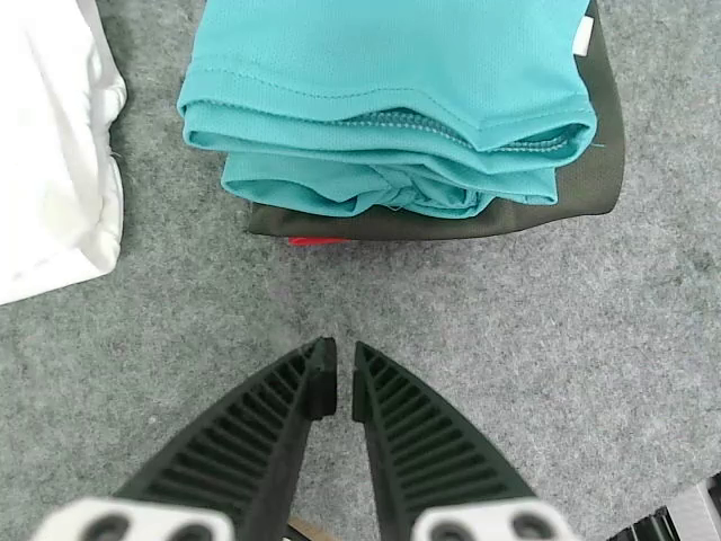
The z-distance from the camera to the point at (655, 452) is 257 millimetres.
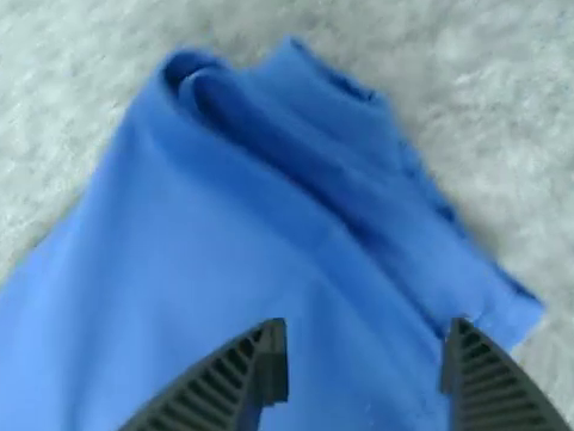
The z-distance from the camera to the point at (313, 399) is 186 millimetres.
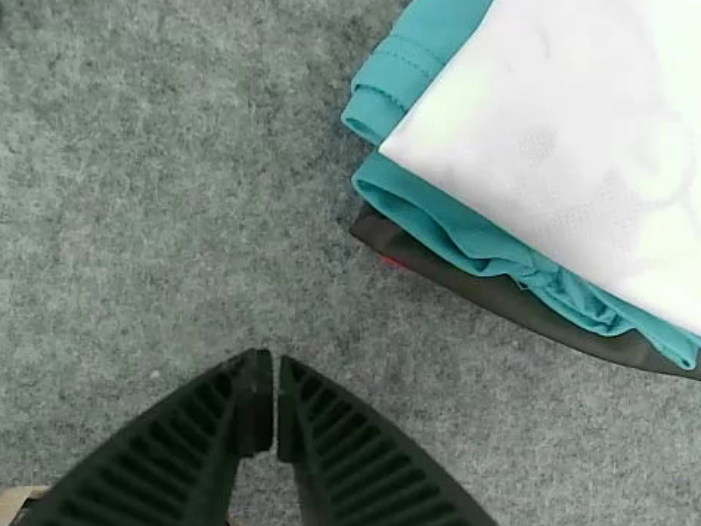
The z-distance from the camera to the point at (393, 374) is 256 millimetres.
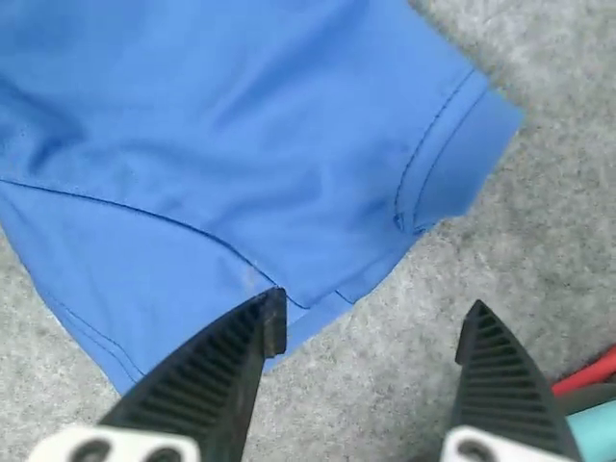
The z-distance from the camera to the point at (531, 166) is 192 millimetres.
